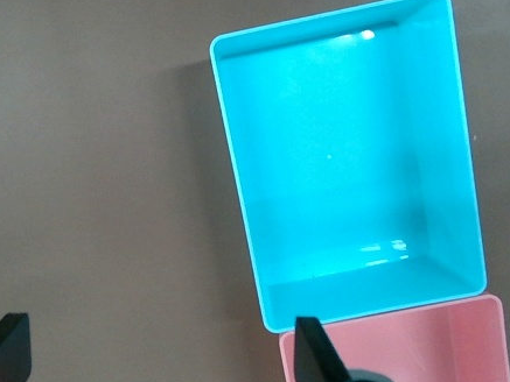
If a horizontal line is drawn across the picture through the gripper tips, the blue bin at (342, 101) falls above it.
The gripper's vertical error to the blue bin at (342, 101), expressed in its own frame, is 3.5in up.
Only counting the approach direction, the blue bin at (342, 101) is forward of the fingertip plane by 15.5in.
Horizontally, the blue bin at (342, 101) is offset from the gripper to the right.
